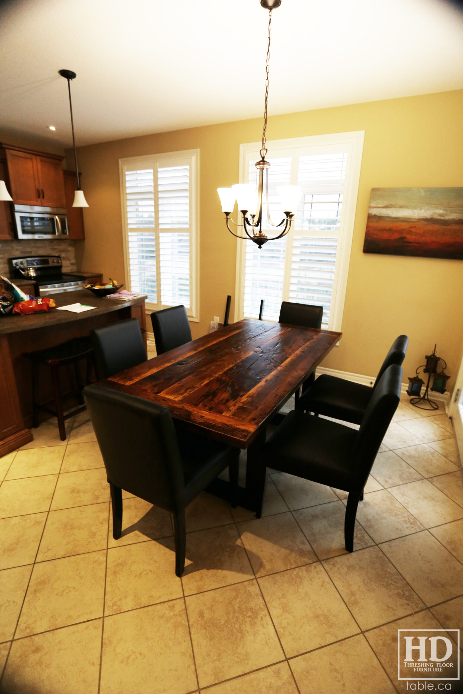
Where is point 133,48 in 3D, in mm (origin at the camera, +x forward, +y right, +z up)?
(2281, -674, 2043)

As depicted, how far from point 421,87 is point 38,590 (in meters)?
4.13

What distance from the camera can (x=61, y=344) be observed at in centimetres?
267

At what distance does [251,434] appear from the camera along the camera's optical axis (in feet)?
4.30

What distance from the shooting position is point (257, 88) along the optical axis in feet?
9.23

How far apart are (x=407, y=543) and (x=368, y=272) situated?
7.88 ft

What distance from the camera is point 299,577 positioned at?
1.55m

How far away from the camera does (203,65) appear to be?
2479mm

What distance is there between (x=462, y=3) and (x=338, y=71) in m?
1.95

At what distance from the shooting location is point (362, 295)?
11.1ft

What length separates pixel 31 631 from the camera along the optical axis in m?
1.30

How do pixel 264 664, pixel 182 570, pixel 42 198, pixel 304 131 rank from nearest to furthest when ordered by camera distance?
pixel 264 664 < pixel 182 570 < pixel 304 131 < pixel 42 198

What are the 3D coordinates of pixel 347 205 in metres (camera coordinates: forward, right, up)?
(3.24, 1.12, 1.37)

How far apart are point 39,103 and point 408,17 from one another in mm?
3233

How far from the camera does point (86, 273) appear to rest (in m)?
5.07

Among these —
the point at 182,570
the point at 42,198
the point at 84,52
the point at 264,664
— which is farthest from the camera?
the point at 42,198

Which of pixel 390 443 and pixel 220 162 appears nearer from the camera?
pixel 390 443

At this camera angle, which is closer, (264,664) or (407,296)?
(264,664)

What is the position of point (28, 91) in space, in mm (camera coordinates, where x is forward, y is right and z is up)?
(2977, -1817, 2281)

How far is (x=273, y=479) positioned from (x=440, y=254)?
243 centimetres

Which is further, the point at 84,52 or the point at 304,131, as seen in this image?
the point at 304,131

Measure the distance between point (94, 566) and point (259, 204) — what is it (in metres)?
2.12

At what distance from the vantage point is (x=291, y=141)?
3346 millimetres
